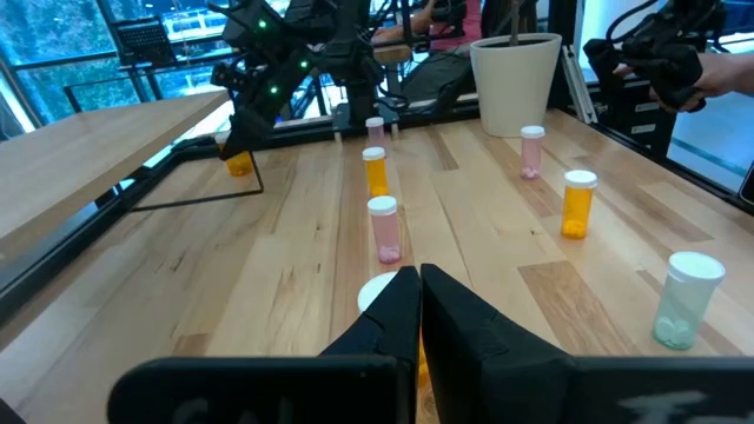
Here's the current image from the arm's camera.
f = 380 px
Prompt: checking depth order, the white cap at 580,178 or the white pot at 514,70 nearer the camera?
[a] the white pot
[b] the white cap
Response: [b]

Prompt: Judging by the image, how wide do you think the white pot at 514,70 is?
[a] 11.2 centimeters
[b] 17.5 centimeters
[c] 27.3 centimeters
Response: [a]

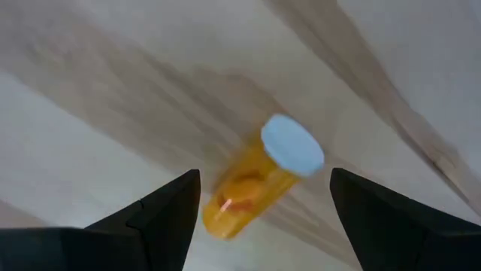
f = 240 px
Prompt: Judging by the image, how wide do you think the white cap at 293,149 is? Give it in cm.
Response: 1.9 centimeters

